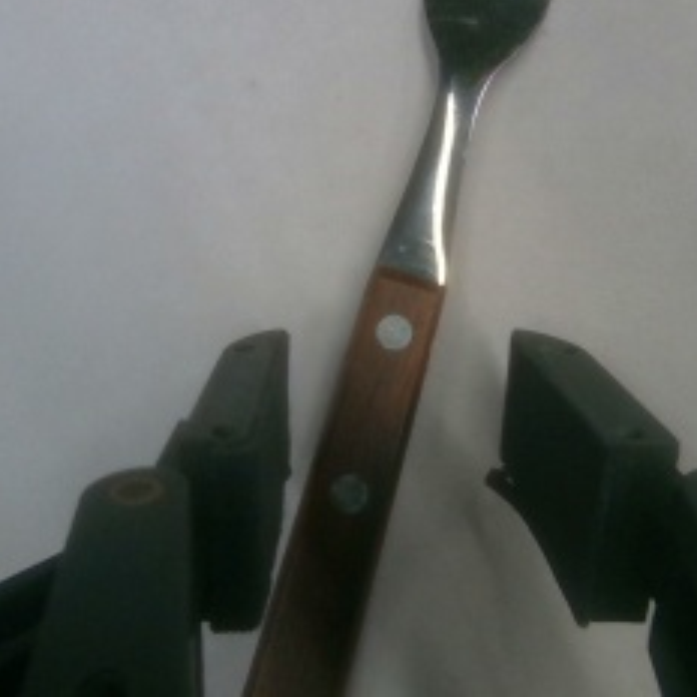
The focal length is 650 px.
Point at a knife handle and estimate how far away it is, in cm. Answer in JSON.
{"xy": [310, 629], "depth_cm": 10.2}
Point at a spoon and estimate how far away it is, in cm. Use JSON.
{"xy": [482, 10], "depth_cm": 12.3}
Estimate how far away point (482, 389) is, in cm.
11.6
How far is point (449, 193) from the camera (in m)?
0.118
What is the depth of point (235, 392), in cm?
8.2
